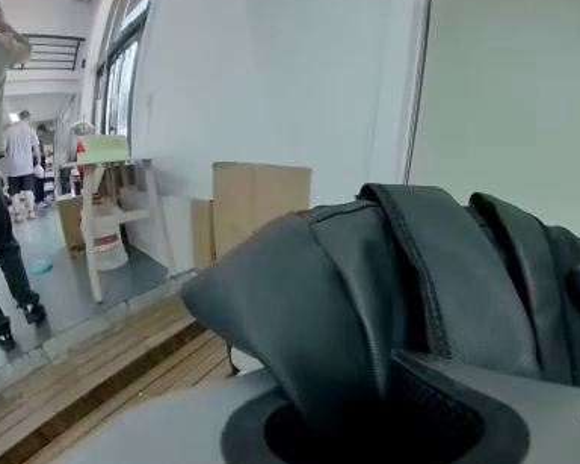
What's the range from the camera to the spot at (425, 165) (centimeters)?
84.8 cm.

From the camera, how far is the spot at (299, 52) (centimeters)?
89.5 cm.

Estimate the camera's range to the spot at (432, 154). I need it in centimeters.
81.8 cm.

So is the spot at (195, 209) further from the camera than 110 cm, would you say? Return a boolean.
True

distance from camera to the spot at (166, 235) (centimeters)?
149.2 cm.

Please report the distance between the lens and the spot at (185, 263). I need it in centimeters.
159.9 cm.

